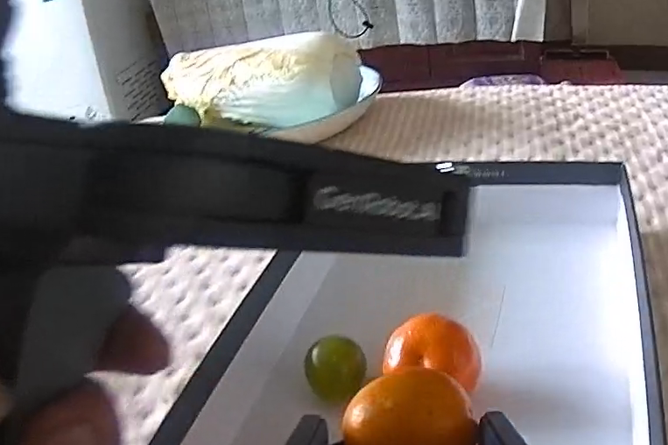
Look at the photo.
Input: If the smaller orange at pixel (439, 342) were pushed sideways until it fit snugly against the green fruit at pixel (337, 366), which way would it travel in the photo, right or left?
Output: left
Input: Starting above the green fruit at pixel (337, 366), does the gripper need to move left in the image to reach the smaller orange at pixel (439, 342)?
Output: no
